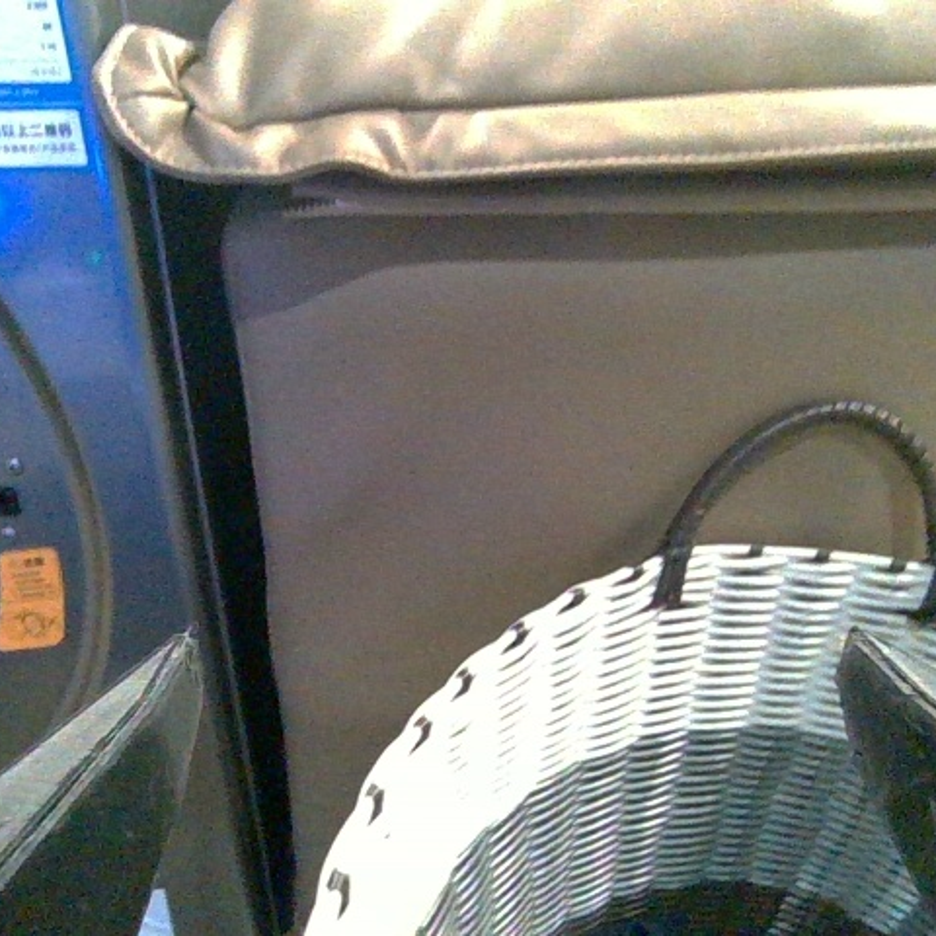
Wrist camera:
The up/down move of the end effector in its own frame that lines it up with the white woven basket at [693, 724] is 0.253m down.
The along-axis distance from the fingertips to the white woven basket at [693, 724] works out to 0.218m.
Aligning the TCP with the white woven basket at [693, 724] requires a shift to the right.
